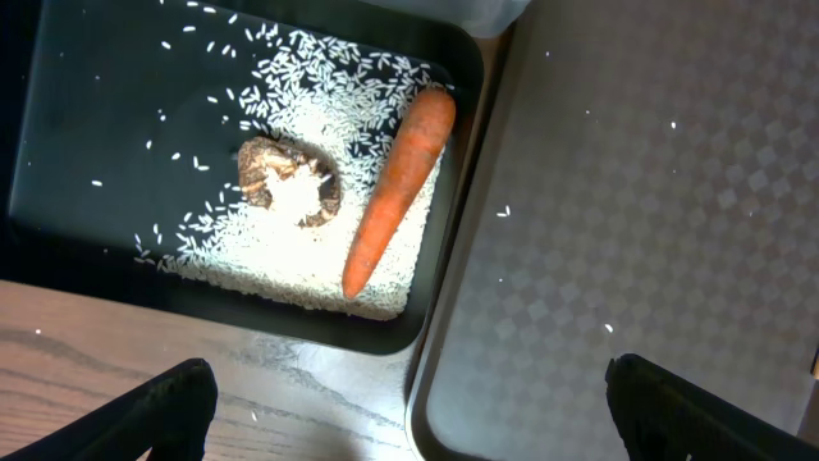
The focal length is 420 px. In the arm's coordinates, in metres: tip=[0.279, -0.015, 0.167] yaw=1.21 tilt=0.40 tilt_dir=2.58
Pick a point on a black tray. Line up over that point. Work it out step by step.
Black tray: pixel (55, 258)
Where the gripper would land: (387, 266)
Error right in the picture ~ -0.203 m
Error up in the picture ~ 0.003 m
Picture right, in the arm's axes = (cos(yaw), sin(yaw)) = (cos(1.21), sin(1.21)) = (0.353, 0.936)
Picture up, in the arm's axes = (-sin(yaw), cos(yaw)) = (-0.936, 0.353)
Move = error right * picture right + error up * picture up = -0.203 * (0.353, 0.936) + 0.003 * (-0.936, 0.353) = (-0.074, -0.189) m
New position = tip + move = (0.279, -0.015) + (-0.074, -0.189) = (0.205, -0.204) m
Distance to move = sqrt((-0.074)**2 + (-0.189)**2) = 0.203 m
Lined up already (within 0.02 m)? 0.203 >= 0.02, so no
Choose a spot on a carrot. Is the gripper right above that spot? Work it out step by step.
Carrot: pixel (428, 122)
Where the gripper would land: (387, 266)
Error right in the picture ~ 0.020 m
Error up in the picture ~ 0.086 m
Picture right, in the arm's axes = (cos(yaw), sin(yaw)) = (cos(1.21), sin(1.21)) = (0.353, 0.936)
Picture up, in the arm's axes = (-sin(yaw), cos(yaw)) = (-0.936, 0.353)
Move = error right * picture right + error up * picture up = 0.020 * (0.353, 0.936) + 0.086 * (-0.936, 0.353) = (-0.073, 0.049) m
New position = tip + move = (0.279, -0.015) + (-0.073, 0.049) = (0.206, 0.034) m
Distance to move = sqrt((-0.073)**2 + 0.049**2) = 0.088 m
Lined up (within 0.02 m)? 0.088 >= 0.02, so no
